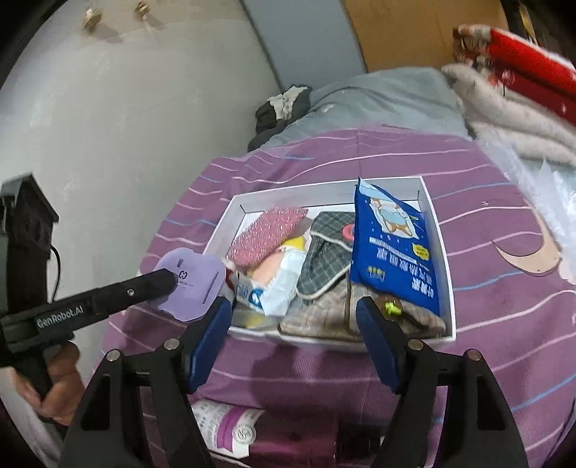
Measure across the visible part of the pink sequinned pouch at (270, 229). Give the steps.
True span ≈ 10.0 cm
Edge pixels: (235, 263), (295, 207)
Span in pixels = sqrt((295 - 235)^2 + (263 - 207)^2) = 82 px
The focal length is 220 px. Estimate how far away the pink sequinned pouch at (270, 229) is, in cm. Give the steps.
Distance = focal length * true span / span in pixels = 220 * 10.0 / 82 = 26.8 cm
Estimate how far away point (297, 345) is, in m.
0.161
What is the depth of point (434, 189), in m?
0.235
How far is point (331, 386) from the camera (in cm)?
13.9
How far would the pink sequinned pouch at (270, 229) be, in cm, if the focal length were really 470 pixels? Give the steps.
Distance = focal length * true span / span in pixels = 470 * 10.0 / 82 = 57.3 cm
